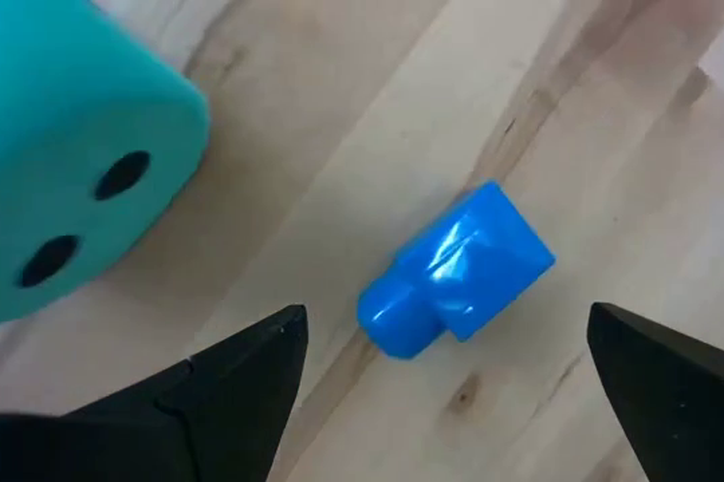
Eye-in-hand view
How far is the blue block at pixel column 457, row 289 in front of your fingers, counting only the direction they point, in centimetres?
1.8 cm
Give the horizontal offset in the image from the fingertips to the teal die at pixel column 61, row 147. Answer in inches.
left by 3.1 in
